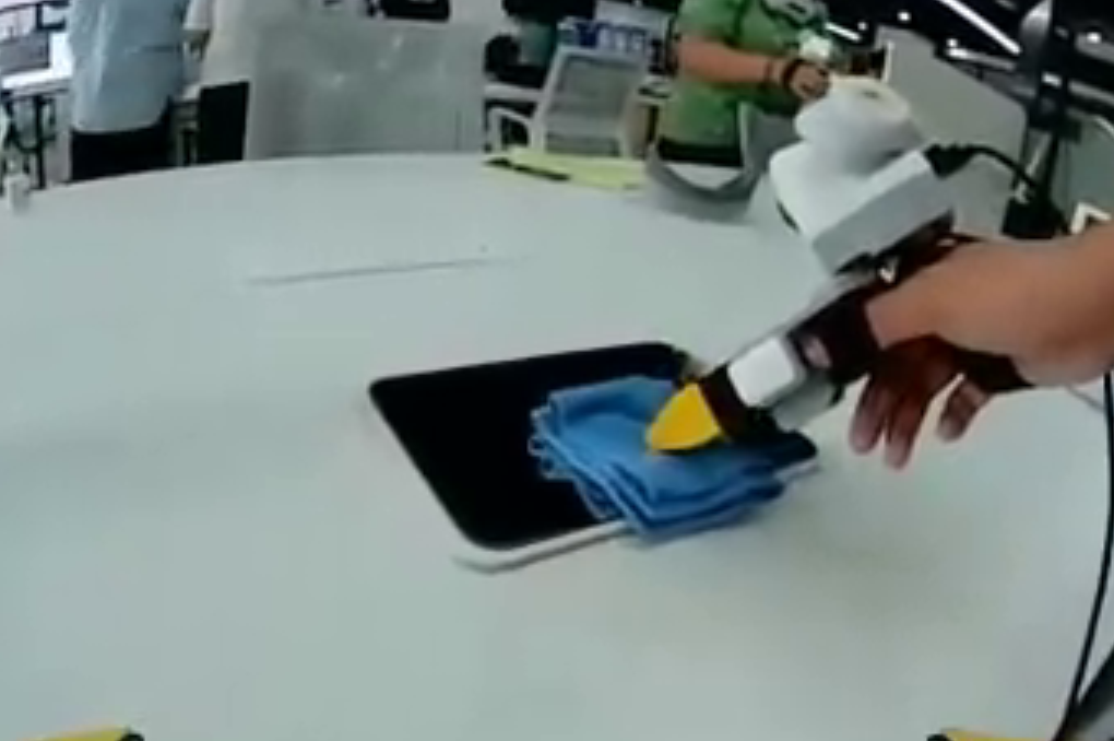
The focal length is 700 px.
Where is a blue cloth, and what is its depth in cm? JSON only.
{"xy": [588, 431], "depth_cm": 35.8}
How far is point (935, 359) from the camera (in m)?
0.275
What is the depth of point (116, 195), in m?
0.832
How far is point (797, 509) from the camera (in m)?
0.349
